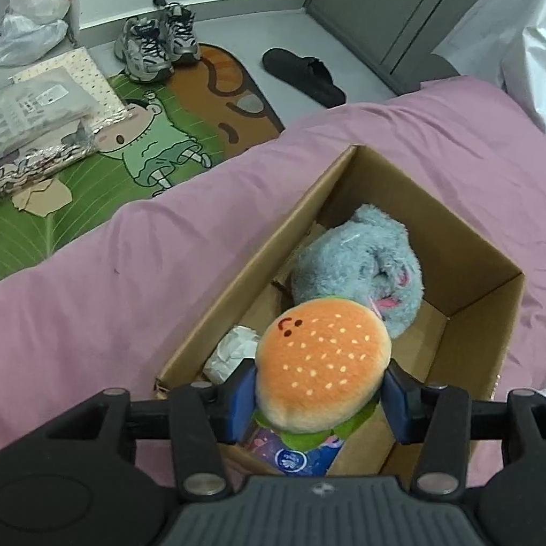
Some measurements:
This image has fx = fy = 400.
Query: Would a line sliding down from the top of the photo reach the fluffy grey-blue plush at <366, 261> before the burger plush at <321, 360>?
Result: yes
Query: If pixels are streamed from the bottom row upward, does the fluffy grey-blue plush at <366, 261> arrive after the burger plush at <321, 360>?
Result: yes
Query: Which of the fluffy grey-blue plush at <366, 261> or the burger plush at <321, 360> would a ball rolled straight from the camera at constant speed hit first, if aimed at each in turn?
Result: the burger plush
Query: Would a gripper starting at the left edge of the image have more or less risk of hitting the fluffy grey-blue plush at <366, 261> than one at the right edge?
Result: less
